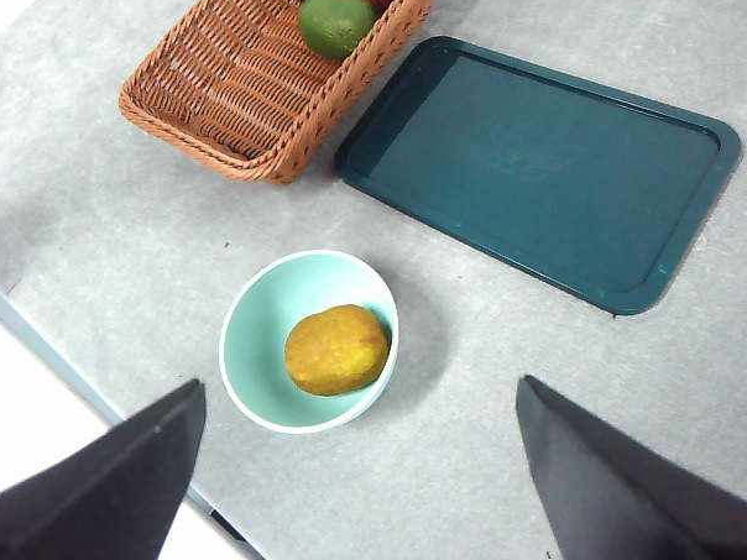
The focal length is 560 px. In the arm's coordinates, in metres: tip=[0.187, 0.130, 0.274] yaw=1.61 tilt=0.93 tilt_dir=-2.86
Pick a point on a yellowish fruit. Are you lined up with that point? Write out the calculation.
Yellowish fruit: pixel (337, 349)
Spot straight below the gripper: (484, 514)
Gap right in the image ≈ -0.077 m
Gap up in the image ≈ 0.092 m
Image right, in the arm's axes = (cos(yaw), sin(yaw)) = (cos(1.61), sin(1.61)) = (-0.039, 0.999)
Image up, in the arm's axes = (-sin(yaw), cos(yaw)) = (-0.999, -0.039)
Move = gap right × image right + gap up × image up = -0.077 × (-0.039, 0.999) + 0.092 × (-0.999, -0.039) = (-0.089, -0.081) m
Goal = tip + move = (0.187, 0.130) + (-0.089, -0.081) = (0.098, 0.049) m
Distance to move = √((-0.089)² + (-0.081)²) = 0.120 m
Lined up (within 0.02 m)? 0.120 ≥ 0.02, so no
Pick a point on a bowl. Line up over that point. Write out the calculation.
Bowl: pixel (252, 338)
Spot straight below the gripper: (484, 514)
Gap right in the image ≈ -0.142 m
Gap up in the image ≈ 0.109 m
Image right, in the arm's axes = (cos(yaw), sin(yaw)) = (cos(1.61), sin(1.61)) = (-0.039, 0.999)
Image up, in the arm's axes = (-sin(yaw), cos(yaw)) = (-0.999, -0.039)
Move = gap right × image right + gap up × image up = -0.142 × (-0.039, 0.999) + 0.109 × (-0.999, -0.039) = (-0.103, -0.146) m
Goal = tip + move = (0.187, 0.130) + (-0.103, -0.146) = (0.084, -0.016) m
Distance to move = √((-0.103)² + (-0.146)²) = 0.179 m
Lined up before the move (within 0.02 m)? 0.179 ≥ 0.02, so no
